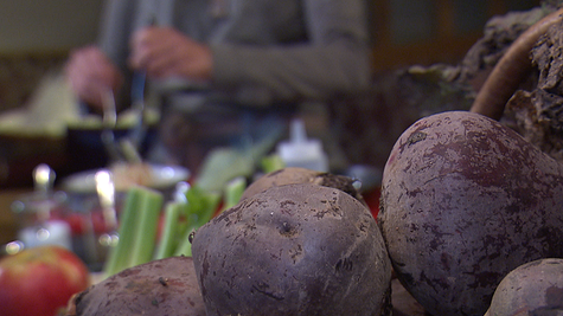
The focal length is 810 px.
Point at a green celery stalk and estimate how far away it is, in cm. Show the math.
Position in the image: (125, 234)
Opposite edges: (112, 275), (136, 188)
Size in pixels = √((136 - 112)² + (275 - 188)²) = 90 px
True size ≈ 6.8 cm
Distance from the camera = focal length × true size / size in pixels = 810 × 6.8 / 90 = 61.2 cm
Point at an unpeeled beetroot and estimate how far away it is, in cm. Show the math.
Position in the image: (471, 211)
Opposite edges: (402, 279), (535, 147)
Size in pixels = √((535 - 402)² + (279 - 147)²) = 187 px
True size ≈ 9.5 cm
Distance from the camera = focal length × true size / size in pixels = 810 × 9.5 / 187 = 41.1 cm
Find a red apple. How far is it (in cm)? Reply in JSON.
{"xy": [34, 283], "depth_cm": 60.8}
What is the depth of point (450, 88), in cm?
50.7
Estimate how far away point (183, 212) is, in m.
0.585
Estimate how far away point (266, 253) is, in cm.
40.0
